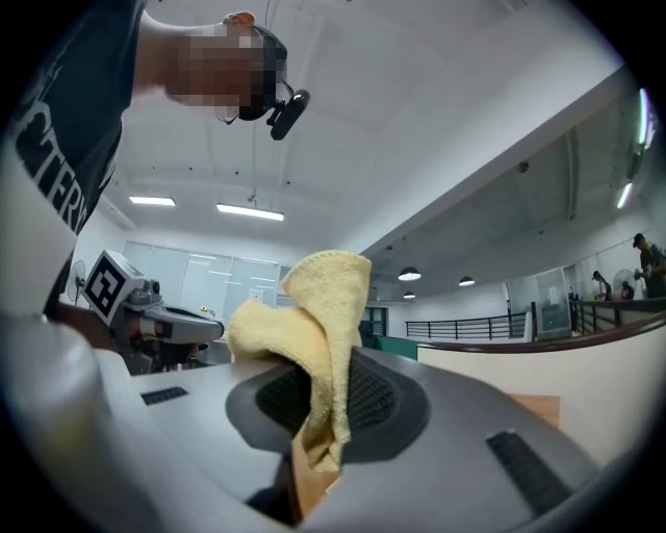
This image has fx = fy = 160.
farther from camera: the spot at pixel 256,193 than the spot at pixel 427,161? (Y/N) Y
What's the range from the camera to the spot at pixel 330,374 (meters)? 0.09 m
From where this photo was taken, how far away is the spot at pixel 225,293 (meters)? 2.81 m
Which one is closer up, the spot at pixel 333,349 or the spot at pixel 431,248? the spot at pixel 333,349
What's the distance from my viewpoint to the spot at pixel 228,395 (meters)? 0.04 m
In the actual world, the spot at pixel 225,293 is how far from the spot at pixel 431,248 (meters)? 5.02 m
